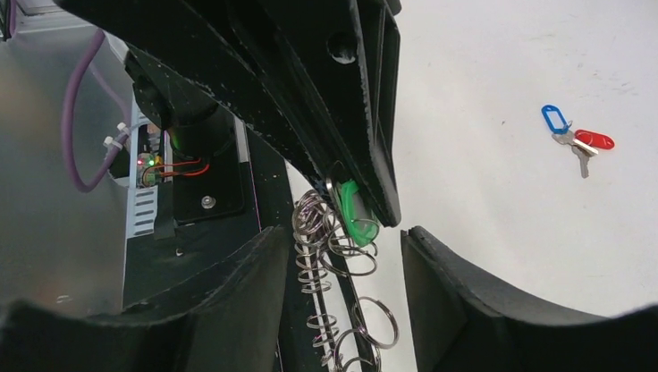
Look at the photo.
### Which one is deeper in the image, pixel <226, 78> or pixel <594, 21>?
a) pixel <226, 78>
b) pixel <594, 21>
b

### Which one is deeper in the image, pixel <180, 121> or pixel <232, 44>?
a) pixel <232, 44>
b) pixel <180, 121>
b

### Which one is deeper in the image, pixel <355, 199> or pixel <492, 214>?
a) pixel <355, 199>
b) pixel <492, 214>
b

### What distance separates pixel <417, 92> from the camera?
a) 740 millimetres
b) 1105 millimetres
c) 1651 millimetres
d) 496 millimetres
d

